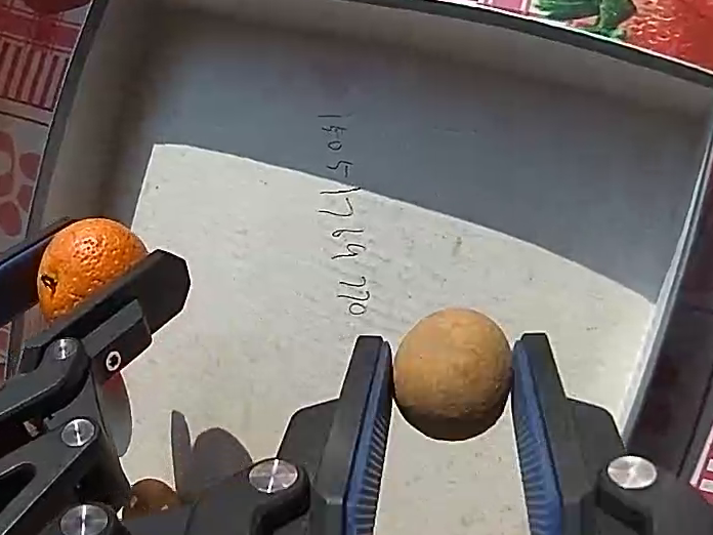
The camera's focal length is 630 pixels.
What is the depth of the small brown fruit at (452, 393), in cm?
11.7
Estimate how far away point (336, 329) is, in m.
0.19
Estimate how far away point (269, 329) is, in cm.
19.6
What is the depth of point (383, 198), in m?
0.19
